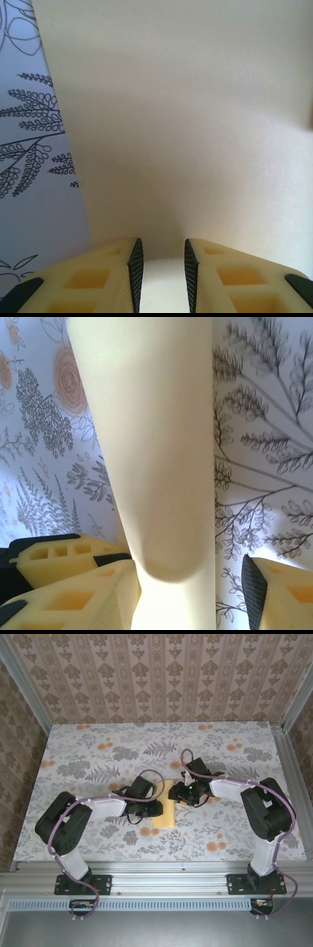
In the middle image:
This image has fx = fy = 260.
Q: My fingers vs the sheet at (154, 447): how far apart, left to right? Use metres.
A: 0.012 m left
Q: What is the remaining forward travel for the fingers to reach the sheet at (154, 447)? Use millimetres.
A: ~6 mm
